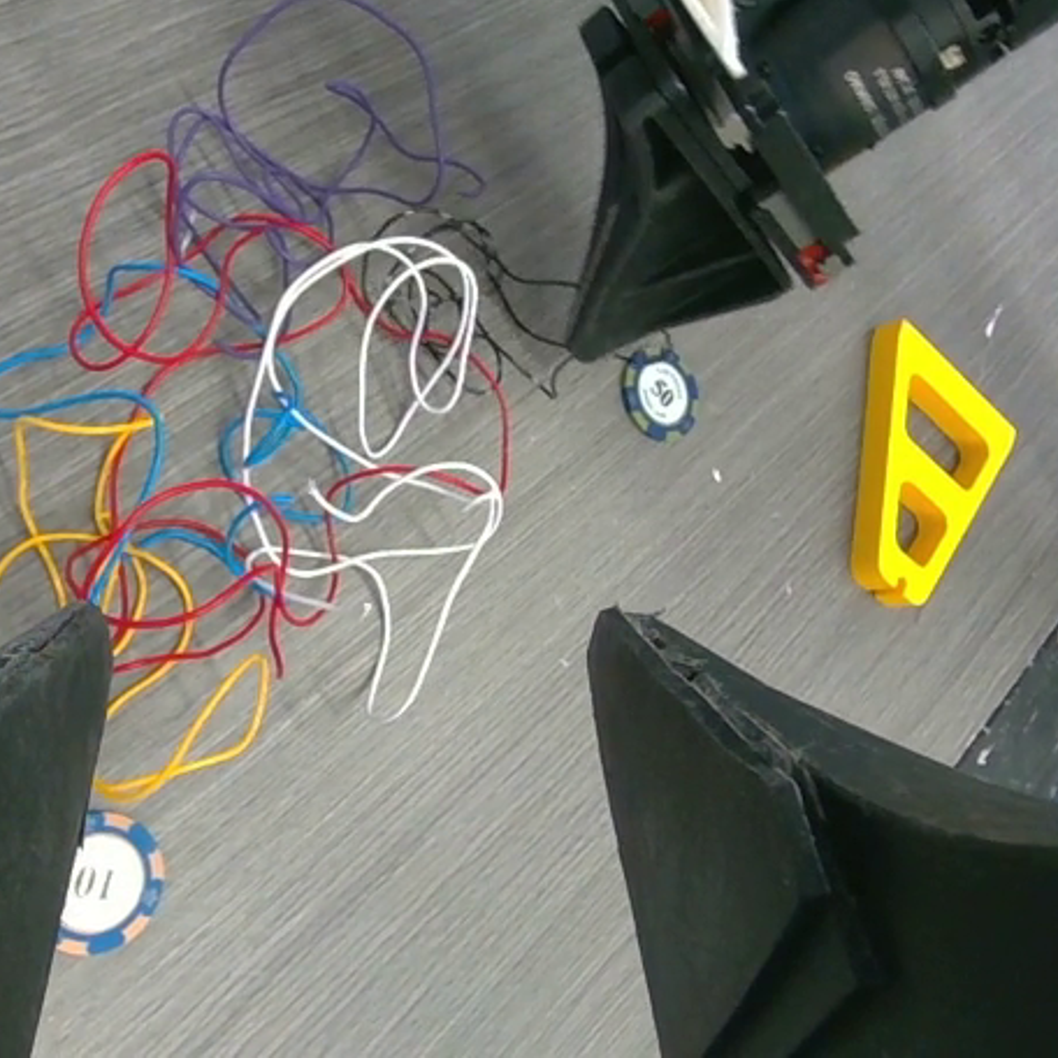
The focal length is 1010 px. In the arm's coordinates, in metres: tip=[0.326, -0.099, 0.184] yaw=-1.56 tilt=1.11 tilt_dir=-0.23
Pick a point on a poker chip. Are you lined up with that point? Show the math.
Poker chip: pixel (119, 861)
Where the gripper would land if lowered straight down: (117, 660)
Offset right in the picture ≈ 0.002 m
Offset up in the picture ≈ -0.058 m
Picture right, in the arm's axes = (cos(yaw), sin(yaw)) = (cos(-1.56), sin(-1.56)) = (0.011, -1.000)
Picture up, in the arm's axes = (-sin(yaw), cos(yaw)) = (1.000, 0.011)
Move = offset right * picture right + offset up * picture up = 0.002 * (0.011, -1.000) + (-0.058) * (1.000, 0.011) = (-0.058, -0.003) m
New position = tip + move = (0.326, -0.099) + (-0.058, -0.003) = (0.268, -0.102) m
Distance to move = sqrt((-0.058)^2 + (-0.003)^2) = 0.058 m
Lined up (within 0.02 m)? 0.058 >= 0.02, so no
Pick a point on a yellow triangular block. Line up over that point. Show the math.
Yellow triangular block: pixel (912, 374)
Where the gripper would land if lowered straight down: (117, 660)
Offset right in the picture ≈ 0.369 m
Offset up in the picture ≈ 0.139 m
Picture right, in the arm's axes = (cos(yaw), sin(yaw)) = (cos(-1.56), sin(-1.56)) = (0.011, -1.000)
Picture up, in the arm's axes = (-sin(yaw), cos(yaw)) = (1.000, 0.011)
Move = offset right * picture right + offset up * picture up = 0.369 * (0.011, -1.000) + 0.139 * (1.000, 0.011) = (0.143, -0.367) m
New position = tip + move = (0.326, -0.099) + (0.143, -0.367) = (0.469, -0.466) m
Distance to move = sqrt(0.143^2 + (-0.367)^2) = 0.394 m
Lined up already (within 0.02 m)? 0.394 >= 0.02, so no
